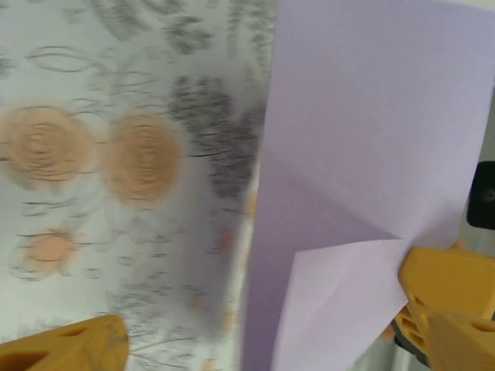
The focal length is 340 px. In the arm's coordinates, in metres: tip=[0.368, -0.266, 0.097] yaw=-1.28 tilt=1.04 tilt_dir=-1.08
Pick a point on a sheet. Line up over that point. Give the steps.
Sheet: pixel (273, 368)
Spot straight below the gripper: (92, 263)
Gap right in the picture ≈ 0.009 m
Gap up in the picture ≈ -0.023 m
Picture right, in the arm's axes = (cos(yaw), sin(yaw)) = (cos(-1.28), sin(-1.28)) = (0.287, -0.958)
Picture up, in the arm's axes = (-sin(yaw), cos(yaw)) = (0.958, 0.287)
Move = gap right * picture right + gap up * picture up = 0.009 * (0.287, -0.958) + (-0.023) * (0.958, 0.287) = (-0.019, -0.015) m
Target = tip + move = (0.368, -0.266) + (-0.019, -0.015) = (0.349, -0.281) m
Distance to move = sqrt((-0.019)^2 + (-0.015)^2) = 0.024 m
Lined up already (within 0.02 m)? 0.024 >= 0.02, so no
